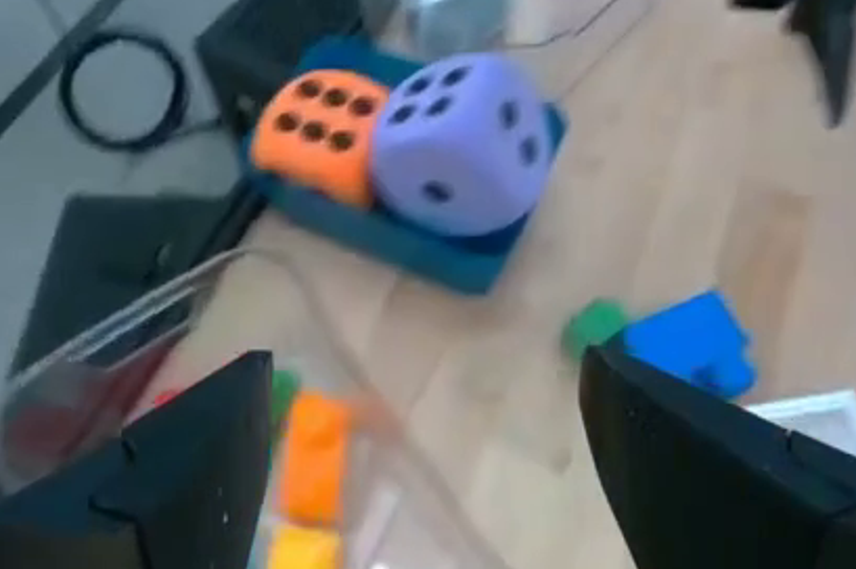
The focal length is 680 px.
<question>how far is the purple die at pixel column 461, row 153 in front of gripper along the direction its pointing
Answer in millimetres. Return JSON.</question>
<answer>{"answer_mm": 254}</answer>
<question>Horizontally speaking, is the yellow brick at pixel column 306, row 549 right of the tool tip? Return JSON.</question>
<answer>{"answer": false}</answer>
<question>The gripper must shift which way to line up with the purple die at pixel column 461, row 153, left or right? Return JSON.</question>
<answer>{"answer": "right"}</answer>
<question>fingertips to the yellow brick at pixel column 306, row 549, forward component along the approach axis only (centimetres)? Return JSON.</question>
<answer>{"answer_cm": 18}</answer>
